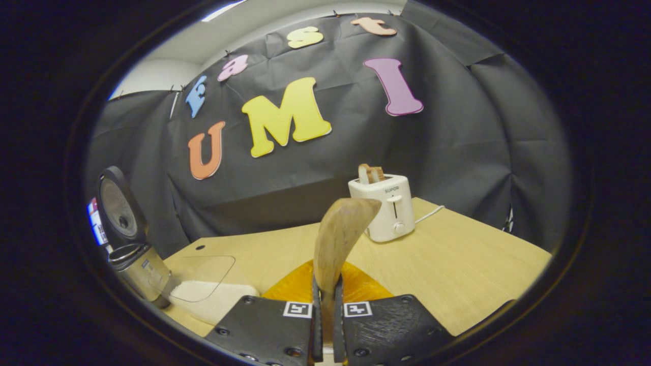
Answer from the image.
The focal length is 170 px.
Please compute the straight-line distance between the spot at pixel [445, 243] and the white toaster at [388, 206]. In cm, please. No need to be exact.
Straight line: 18cm.

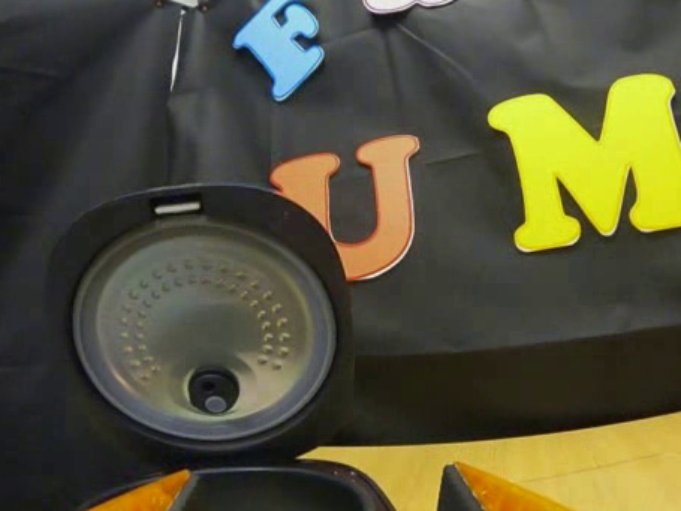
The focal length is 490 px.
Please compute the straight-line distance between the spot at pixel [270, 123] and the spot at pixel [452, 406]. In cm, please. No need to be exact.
Straight line: 77cm.

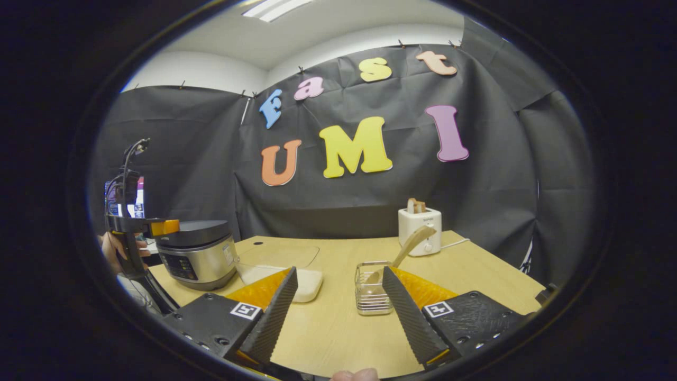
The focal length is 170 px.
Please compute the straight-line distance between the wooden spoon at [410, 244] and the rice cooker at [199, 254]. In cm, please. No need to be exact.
Straight line: 44cm.

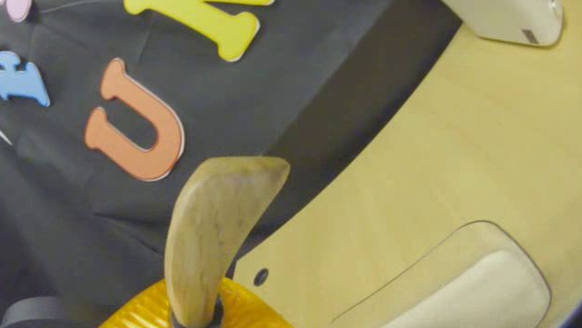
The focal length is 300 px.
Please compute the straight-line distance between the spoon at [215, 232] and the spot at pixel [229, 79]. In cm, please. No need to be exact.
Straight line: 57cm.

